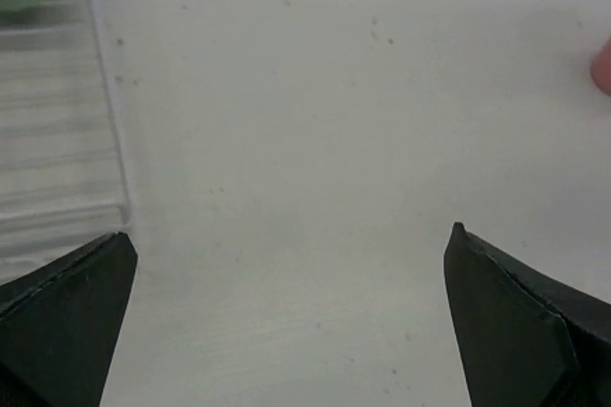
If the centre marker had to be moved to sit on the rack @ (x=20, y=85), should the marker go left or right?

left

Swinging the camera to the left, is the rack @ (x=20, y=85) lost from view later or earlier than the middle of the current shot?

later

